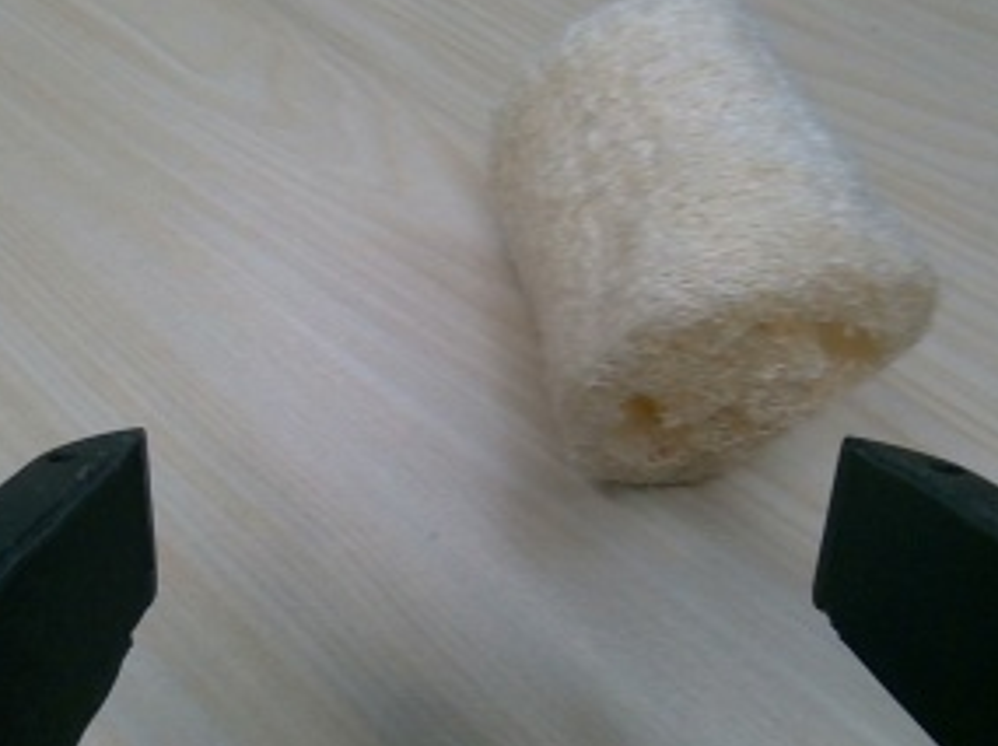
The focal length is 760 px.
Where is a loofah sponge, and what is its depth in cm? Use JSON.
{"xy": [733, 288], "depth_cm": 10.8}
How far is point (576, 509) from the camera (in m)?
0.15
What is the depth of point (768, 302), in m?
0.11
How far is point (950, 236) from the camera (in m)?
0.20
